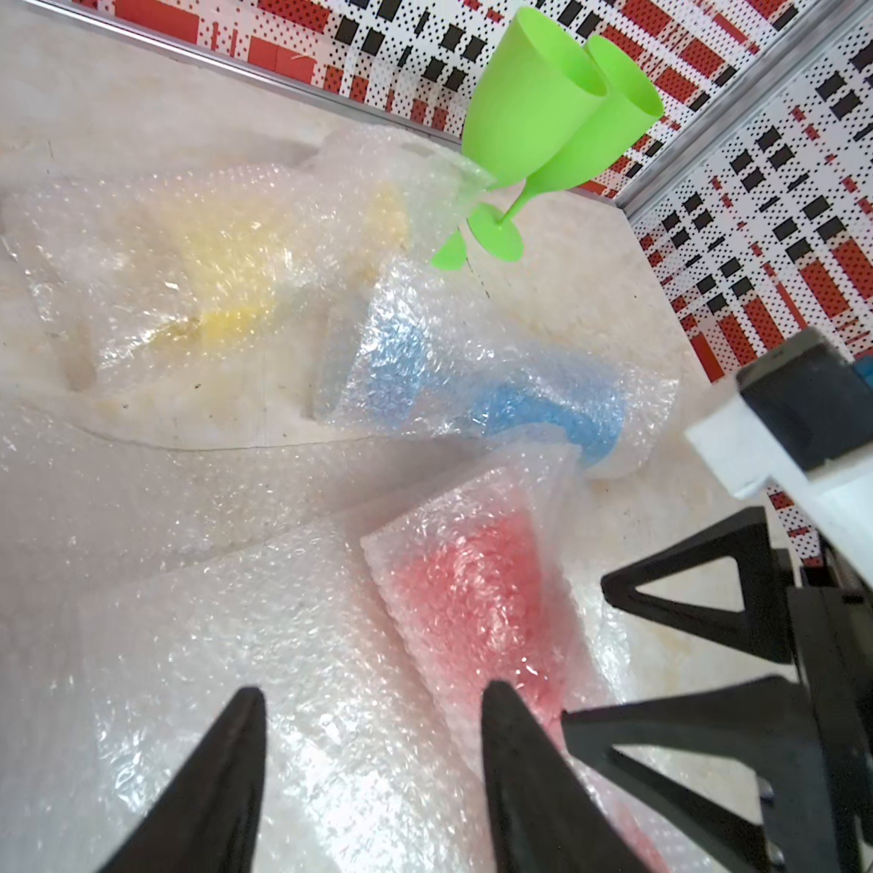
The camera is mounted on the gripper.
Calling sorted(objects, key=lambda o: o.y) on pixel coordinates with y pointing down, which is last, the green goblets or the yellow goblet located at <224, 288>? Answer: the yellow goblet
Once the picture is rotated 180 degrees, which would have the smaller top-origin y pixel value, the yellow goblet located at <224, 288> or the green goblets? Answer: the yellow goblet
Suppose someone at the camera is told the yellow goblet located at <224, 288> is leftward of the green goblets. Were they told the truth? Answer: yes
Moving the green goblets only sideways to close the gap with the yellow goblet located at <224, 288>, does it go left or right? Answer: left
Which sideways direction, right or left, would not bring the gripper nearer to the red goblet located at <473, 583> as the camera sees it? Answer: left
